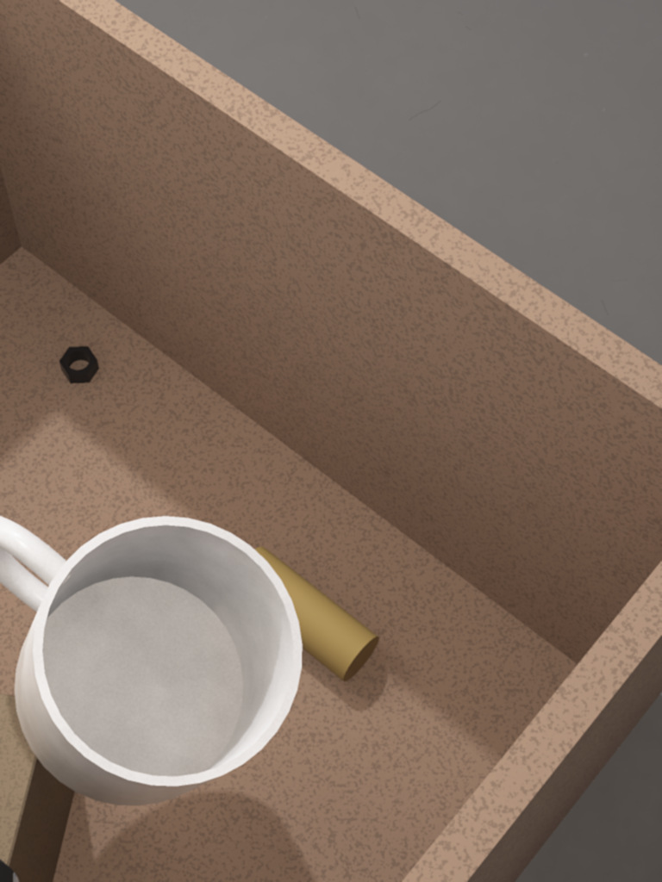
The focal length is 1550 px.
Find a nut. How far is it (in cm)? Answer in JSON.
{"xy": [77, 356], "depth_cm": 75.7}
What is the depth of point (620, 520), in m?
0.571
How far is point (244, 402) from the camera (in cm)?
73.7
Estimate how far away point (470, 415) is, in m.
0.593
